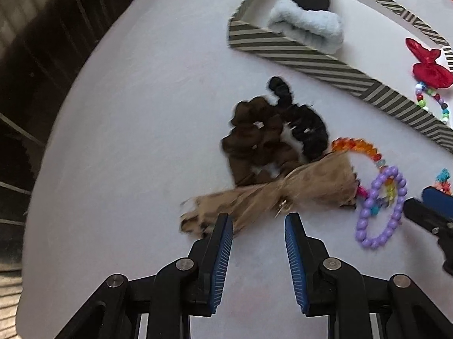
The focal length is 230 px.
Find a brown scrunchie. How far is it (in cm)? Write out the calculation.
Position in the image: (251, 147)
Edge pixels: (225, 152), (281, 132)
Apparent size = √((281 - 225)² + (152 - 132)²) = 59 px
True size ≈ 4.4 cm
Distance = focal length · true size / apparent size = 230 · 4.4 / 59 = 17.2 cm
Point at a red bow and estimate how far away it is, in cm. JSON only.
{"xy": [429, 72], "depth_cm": 25.2}
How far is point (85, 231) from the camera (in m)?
0.142
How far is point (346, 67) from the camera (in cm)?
19.2
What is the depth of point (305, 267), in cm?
7.8
